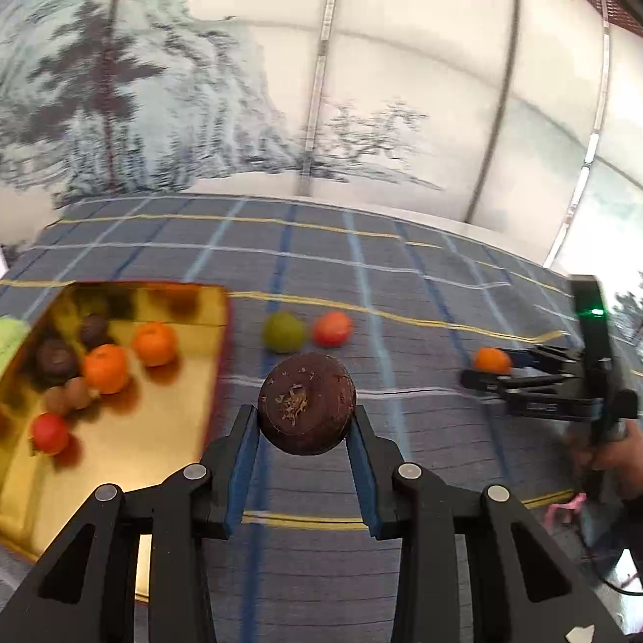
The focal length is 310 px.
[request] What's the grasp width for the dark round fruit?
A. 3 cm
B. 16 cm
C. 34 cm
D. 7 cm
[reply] A. 3 cm
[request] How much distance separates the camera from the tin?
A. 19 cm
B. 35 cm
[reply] A. 19 cm
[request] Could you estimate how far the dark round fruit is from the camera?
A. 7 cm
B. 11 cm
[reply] B. 11 cm
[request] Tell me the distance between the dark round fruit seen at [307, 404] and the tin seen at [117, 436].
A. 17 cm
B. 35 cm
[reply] A. 17 cm
